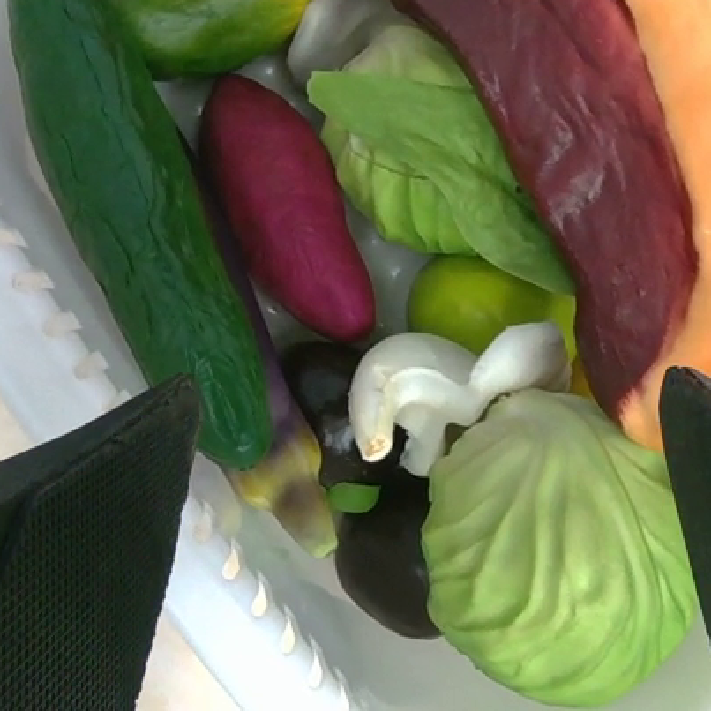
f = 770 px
1. Assuming grippers parked at each side edge of the image and the closer one picks things up, will the left gripper pick up the green cabbage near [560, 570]?
no
2. Does the green cabbage lie within pixel columns 0 to width / 2?
no
